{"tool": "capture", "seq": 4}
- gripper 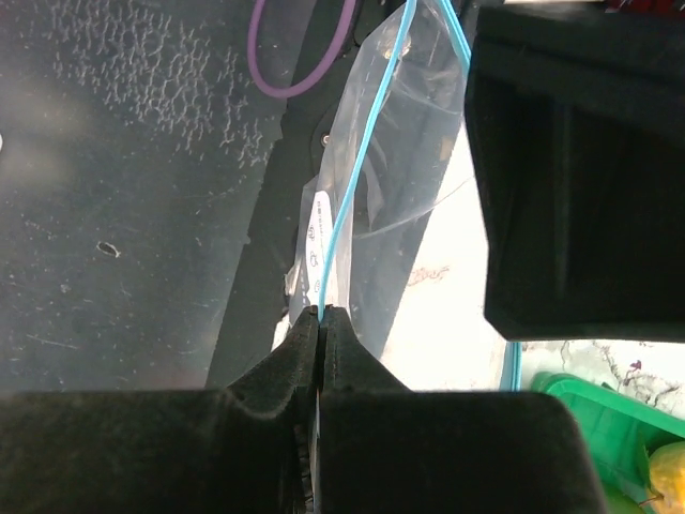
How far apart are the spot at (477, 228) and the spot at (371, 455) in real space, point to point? 36.2 cm
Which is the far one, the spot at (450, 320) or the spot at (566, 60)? the spot at (450, 320)
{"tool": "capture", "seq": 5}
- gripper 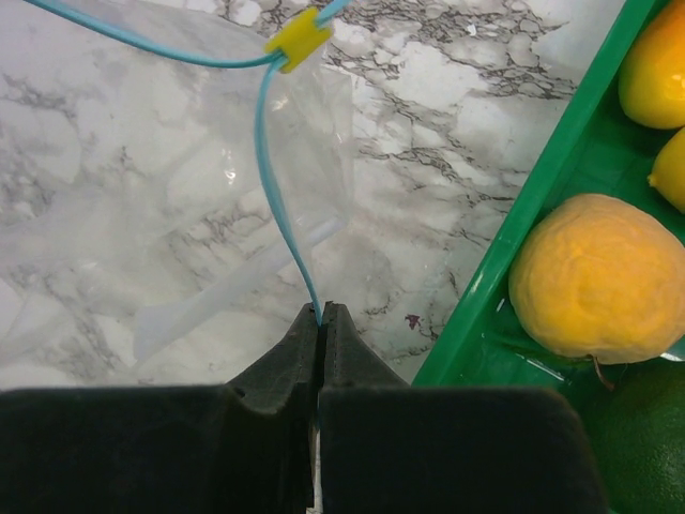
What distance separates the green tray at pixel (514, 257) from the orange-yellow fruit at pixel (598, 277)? 3.7 cm
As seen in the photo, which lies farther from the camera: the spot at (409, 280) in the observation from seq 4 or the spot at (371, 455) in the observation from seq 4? the spot at (409, 280) in the observation from seq 4
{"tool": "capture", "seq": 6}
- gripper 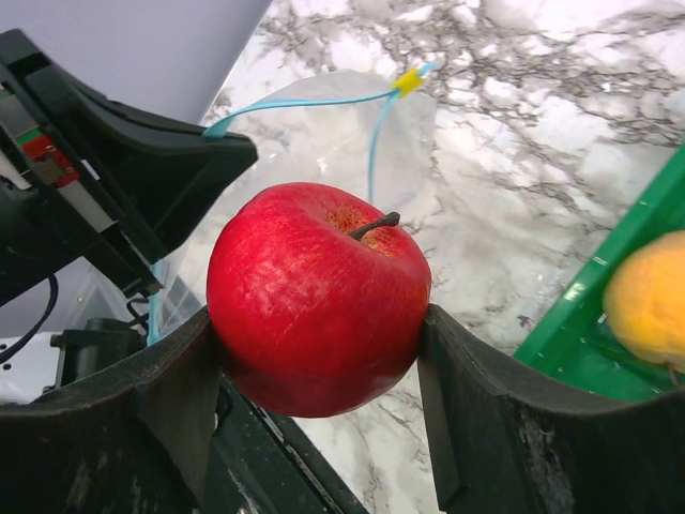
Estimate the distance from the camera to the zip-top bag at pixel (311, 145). 48.6 cm
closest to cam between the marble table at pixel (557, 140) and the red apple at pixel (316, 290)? the red apple
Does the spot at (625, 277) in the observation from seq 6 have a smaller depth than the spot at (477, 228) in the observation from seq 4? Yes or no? yes
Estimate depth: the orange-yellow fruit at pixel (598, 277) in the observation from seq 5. 17.1 cm
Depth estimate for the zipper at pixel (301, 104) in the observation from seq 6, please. 49.9 cm
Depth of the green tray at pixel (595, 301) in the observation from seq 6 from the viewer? 26.7 cm
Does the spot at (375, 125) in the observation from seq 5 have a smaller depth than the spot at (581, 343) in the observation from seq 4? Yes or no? yes
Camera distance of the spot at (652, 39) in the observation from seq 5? 20.5 cm
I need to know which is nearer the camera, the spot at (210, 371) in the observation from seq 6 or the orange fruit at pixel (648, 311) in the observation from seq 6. the spot at (210, 371) in the observation from seq 6
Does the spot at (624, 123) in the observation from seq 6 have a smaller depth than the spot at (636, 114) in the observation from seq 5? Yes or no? no
